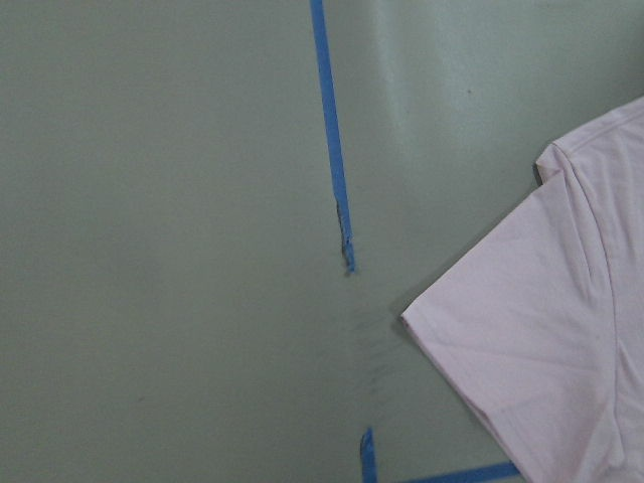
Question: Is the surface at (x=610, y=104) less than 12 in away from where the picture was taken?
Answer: No.

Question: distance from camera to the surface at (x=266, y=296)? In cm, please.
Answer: Maybe 29.8 cm.

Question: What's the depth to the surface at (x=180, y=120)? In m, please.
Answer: Its depth is about 0.312 m.

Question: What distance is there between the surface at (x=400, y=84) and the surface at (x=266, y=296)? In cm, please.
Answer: approx 18.3 cm

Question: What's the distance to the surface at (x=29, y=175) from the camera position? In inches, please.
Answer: The surface at (x=29, y=175) sits about 11.5 in away.

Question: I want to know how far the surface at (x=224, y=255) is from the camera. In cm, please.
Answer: Close to 29.9 cm.

